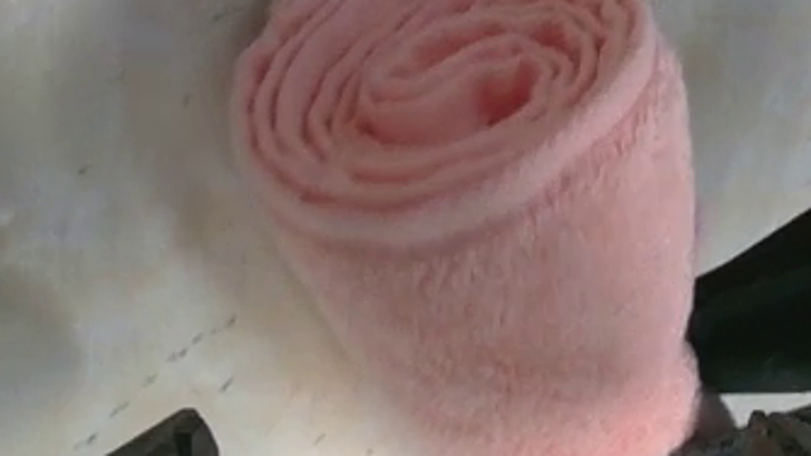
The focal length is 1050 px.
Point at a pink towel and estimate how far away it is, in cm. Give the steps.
Pixel: (457, 83)
Edges: (298, 271), (691, 175)
Span in the image = √((691 − 298)² + (271 − 175)²) = 405 px
Physical span ≈ 6.1 cm
Distance from the camera = focal length × physical span / span in the image = 1050 × 6.1 / 405 = 15.8 cm
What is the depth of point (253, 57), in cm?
15.5
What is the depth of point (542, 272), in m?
0.15
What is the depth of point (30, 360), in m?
0.15
